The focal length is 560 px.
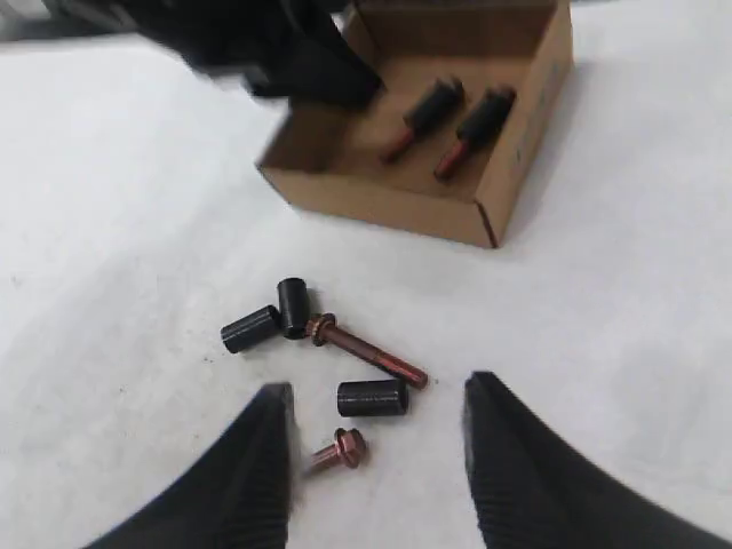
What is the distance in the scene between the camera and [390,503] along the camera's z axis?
265mm

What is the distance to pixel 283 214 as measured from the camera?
1.294ft

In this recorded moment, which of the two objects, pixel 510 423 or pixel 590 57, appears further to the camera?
pixel 590 57

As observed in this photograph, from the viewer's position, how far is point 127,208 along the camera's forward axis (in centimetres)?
46.0

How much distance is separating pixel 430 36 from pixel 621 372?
0.874 feet

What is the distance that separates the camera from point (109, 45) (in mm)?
617

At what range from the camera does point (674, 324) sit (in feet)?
0.859

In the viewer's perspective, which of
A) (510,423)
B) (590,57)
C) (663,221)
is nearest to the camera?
(510,423)

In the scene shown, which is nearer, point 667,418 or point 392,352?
point 667,418

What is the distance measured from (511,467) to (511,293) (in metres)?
0.221

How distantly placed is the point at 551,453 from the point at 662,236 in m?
0.237

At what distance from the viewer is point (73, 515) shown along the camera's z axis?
32.2 centimetres

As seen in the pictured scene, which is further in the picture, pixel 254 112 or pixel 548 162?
pixel 254 112

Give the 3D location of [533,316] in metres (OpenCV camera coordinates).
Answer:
(0.083, 0.034, 0.288)

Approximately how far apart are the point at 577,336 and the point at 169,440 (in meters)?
0.231

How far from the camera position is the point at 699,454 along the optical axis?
233 mm

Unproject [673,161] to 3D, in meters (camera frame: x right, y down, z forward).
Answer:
(0.162, -0.048, 0.305)

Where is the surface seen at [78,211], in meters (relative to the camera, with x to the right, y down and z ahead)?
(-0.249, -0.034, 0.482)

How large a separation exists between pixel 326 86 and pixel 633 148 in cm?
17.5

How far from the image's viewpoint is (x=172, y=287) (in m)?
0.392

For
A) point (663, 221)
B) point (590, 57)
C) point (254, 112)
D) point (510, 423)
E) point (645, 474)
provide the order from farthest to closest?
1. point (254, 112)
2. point (590, 57)
3. point (663, 221)
4. point (645, 474)
5. point (510, 423)

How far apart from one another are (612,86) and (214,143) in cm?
30.1

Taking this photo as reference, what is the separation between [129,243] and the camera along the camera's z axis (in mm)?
435
